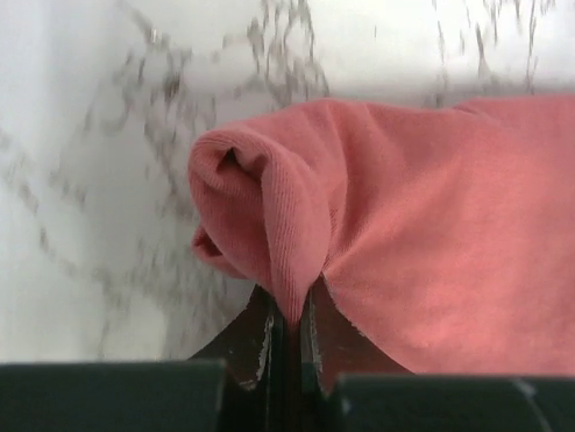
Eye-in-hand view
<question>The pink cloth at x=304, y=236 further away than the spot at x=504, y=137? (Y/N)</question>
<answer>N.</answer>
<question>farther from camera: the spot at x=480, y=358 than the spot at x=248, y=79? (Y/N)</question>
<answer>Y.</answer>
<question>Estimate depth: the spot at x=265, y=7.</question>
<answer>5 inches from the camera.</answer>
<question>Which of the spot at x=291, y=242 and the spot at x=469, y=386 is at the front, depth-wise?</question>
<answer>The spot at x=469, y=386 is nearer the lens.</answer>
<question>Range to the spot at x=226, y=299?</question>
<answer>That's 6 inches.</answer>
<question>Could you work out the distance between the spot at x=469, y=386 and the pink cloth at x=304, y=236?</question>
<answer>Approximately 3 inches.</answer>
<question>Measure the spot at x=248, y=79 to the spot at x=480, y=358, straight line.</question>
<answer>Around 6 inches.</answer>
